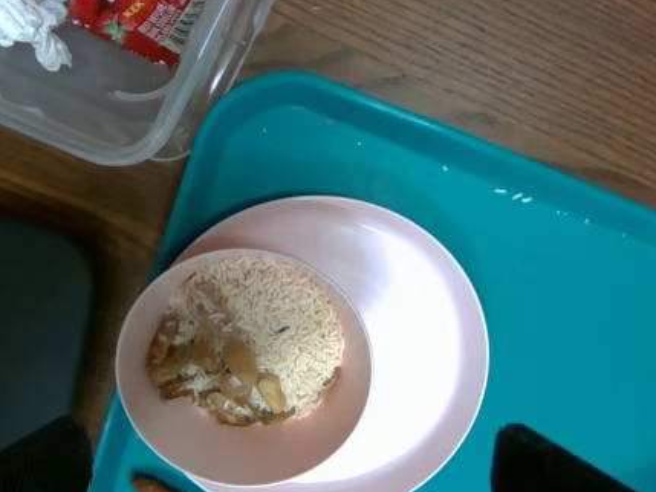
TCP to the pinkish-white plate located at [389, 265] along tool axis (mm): 170
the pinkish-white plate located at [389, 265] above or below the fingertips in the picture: above
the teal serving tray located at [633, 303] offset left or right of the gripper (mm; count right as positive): +198
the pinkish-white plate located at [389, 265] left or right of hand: right
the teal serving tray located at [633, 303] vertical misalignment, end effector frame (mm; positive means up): -72
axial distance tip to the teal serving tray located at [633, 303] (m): 0.178
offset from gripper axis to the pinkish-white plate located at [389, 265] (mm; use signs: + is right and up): +52, -44
